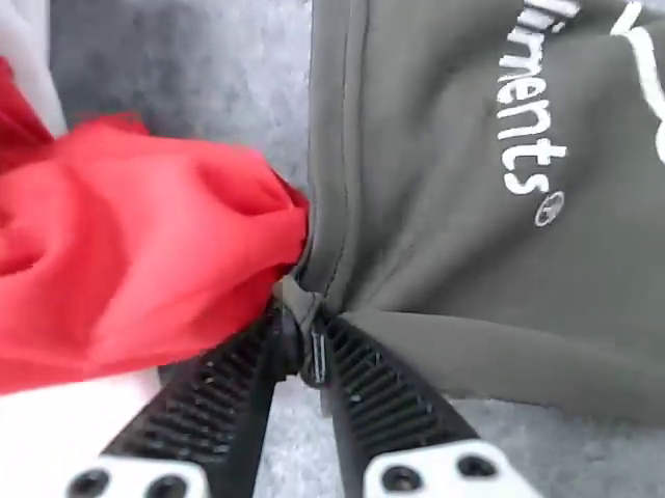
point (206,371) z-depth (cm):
10.0
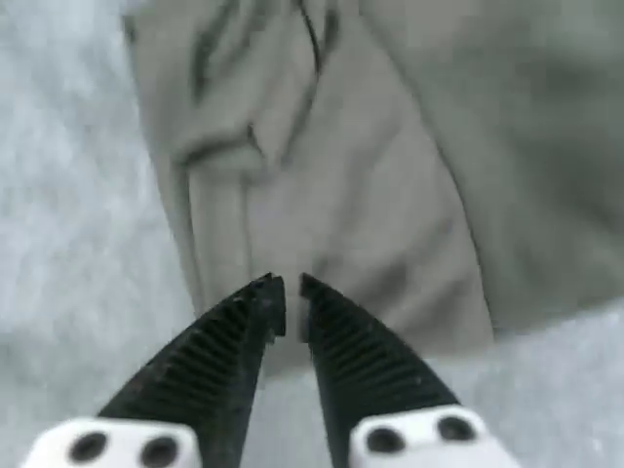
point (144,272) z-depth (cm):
15.8
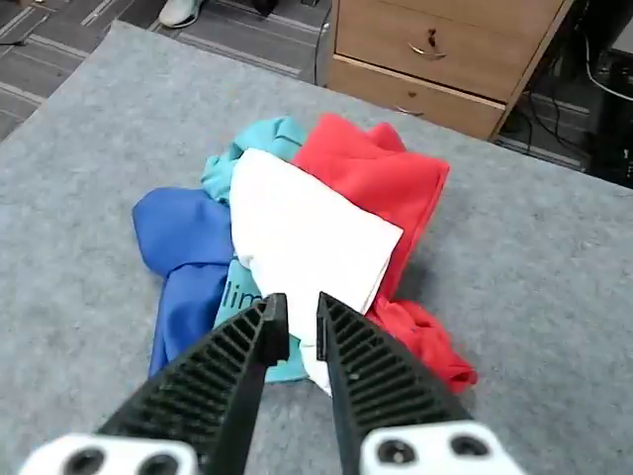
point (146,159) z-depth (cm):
47.3
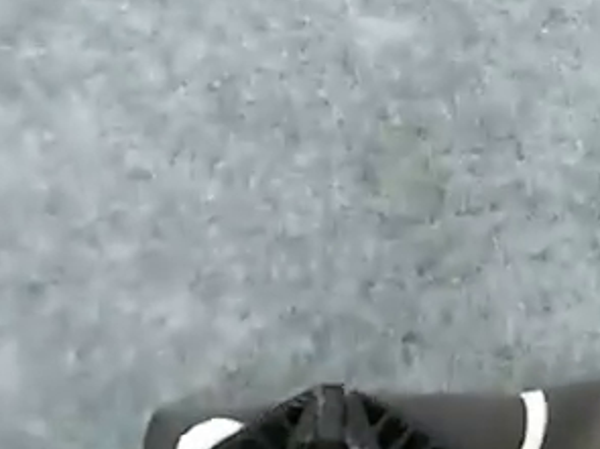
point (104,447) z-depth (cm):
14.4
